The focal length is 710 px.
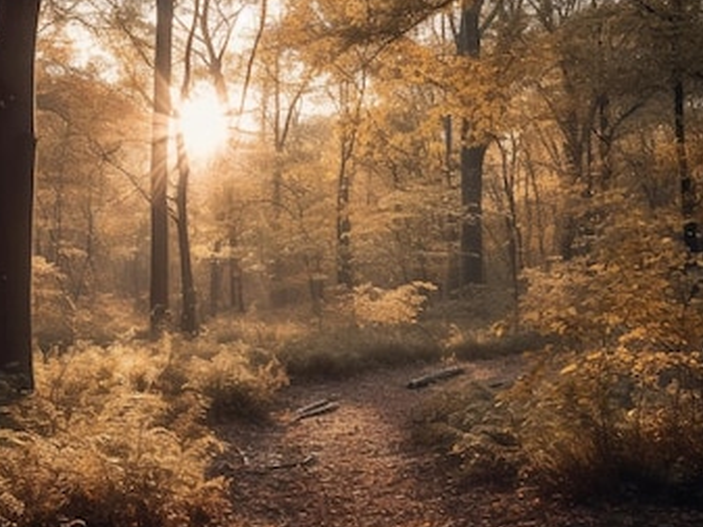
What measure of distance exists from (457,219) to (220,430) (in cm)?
1973

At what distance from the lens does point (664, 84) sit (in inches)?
603

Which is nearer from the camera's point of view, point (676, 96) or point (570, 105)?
point (676, 96)

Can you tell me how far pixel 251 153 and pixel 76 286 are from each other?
15.0 m

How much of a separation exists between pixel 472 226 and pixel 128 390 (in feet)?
62.3

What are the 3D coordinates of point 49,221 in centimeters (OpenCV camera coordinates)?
(-1684, -230, 3756)

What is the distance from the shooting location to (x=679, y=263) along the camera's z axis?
7.05 metres

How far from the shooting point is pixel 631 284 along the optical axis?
7042 mm

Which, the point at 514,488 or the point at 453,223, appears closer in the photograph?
the point at 514,488

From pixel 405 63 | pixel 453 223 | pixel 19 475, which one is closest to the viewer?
pixel 19 475

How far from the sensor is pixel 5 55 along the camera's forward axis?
731 cm

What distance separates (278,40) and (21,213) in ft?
36.6

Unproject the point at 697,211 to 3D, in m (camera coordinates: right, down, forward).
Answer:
(6.51, -1.03, 14.75)

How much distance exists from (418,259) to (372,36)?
76.0 feet

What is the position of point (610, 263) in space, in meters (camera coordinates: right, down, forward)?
(2.45, -0.01, 7.33)

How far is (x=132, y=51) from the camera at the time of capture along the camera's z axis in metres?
19.1

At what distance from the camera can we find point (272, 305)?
37.3 metres

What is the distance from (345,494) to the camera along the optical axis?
7.39 metres

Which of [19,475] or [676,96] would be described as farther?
[676,96]

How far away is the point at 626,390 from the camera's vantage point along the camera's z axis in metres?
8.84

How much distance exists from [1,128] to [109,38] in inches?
497

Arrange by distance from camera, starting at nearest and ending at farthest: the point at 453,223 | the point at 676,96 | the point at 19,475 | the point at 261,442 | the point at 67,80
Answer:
the point at 19,475
the point at 261,442
the point at 676,96
the point at 67,80
the point at 453,223

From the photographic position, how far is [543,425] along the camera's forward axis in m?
7.15
